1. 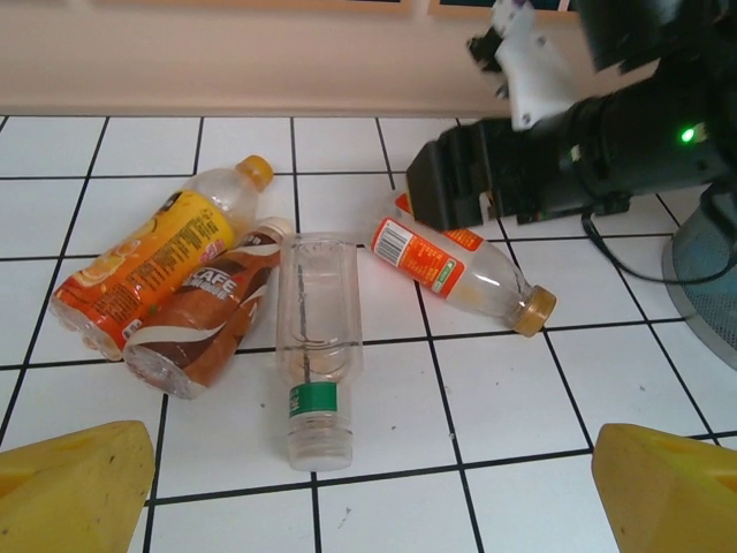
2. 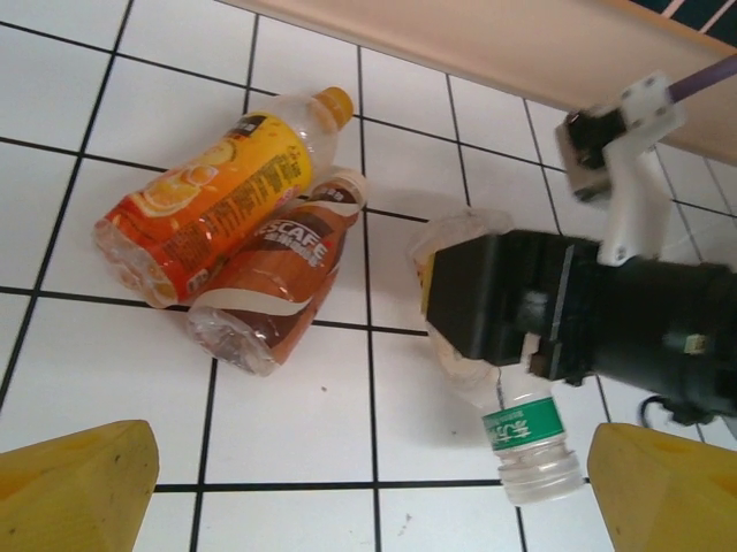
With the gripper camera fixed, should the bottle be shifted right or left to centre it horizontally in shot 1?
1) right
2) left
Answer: 1
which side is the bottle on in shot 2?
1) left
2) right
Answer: 1
